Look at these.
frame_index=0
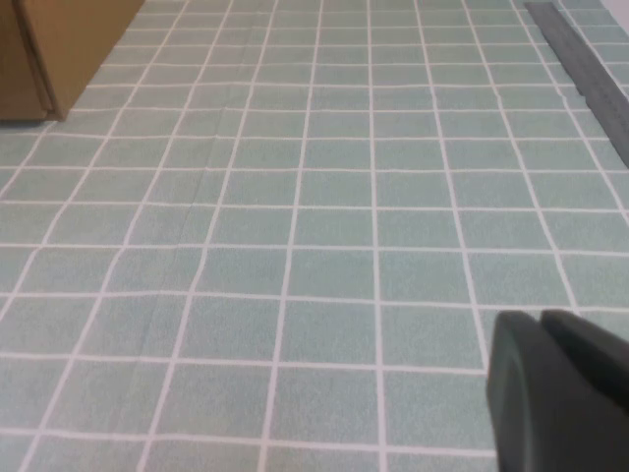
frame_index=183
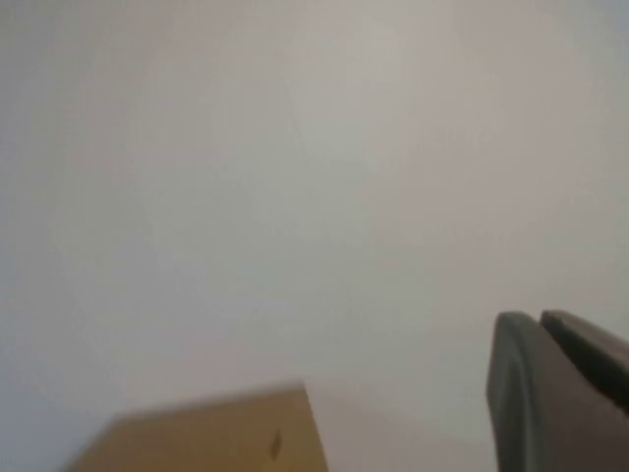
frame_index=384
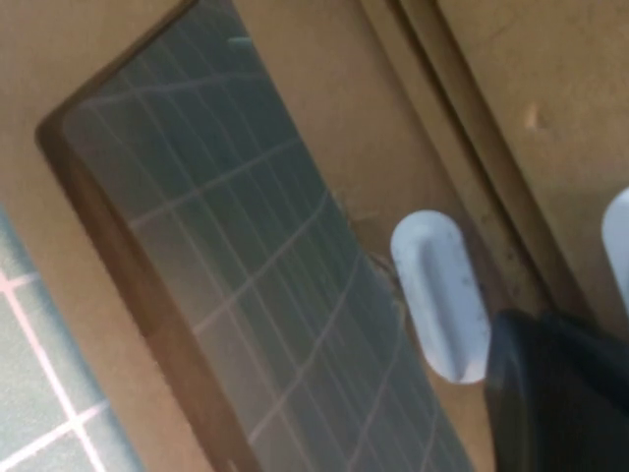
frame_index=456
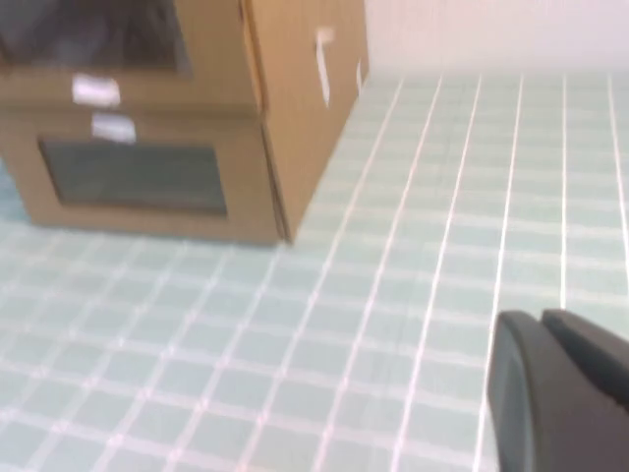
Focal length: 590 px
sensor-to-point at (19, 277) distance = 58.9 cm
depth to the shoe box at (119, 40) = 46.4 cm
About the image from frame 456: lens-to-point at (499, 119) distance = 71.8 cm
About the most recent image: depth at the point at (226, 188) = 53.3 cm
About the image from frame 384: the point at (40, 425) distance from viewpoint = 18.8 cm
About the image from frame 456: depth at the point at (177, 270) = 57.6 cm
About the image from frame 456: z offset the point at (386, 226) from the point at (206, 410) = 14.5 cm
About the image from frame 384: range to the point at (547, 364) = 8.1 cm
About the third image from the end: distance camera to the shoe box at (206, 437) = 68.3 cm
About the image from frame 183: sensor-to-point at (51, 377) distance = 73.6 cm
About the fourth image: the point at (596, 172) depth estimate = 61.1 cm
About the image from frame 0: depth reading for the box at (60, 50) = 46.9 cm
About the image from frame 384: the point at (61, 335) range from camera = 20.3 cm
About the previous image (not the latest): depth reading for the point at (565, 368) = 8.0 cm
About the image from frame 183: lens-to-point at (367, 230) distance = 70.1 cm
